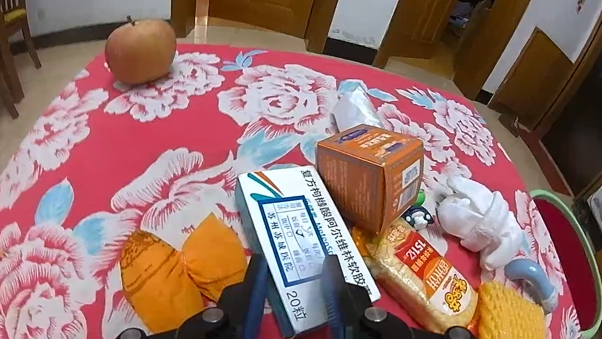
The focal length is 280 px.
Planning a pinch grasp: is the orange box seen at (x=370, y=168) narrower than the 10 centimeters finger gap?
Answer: Yes.
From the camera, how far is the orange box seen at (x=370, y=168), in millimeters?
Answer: 137
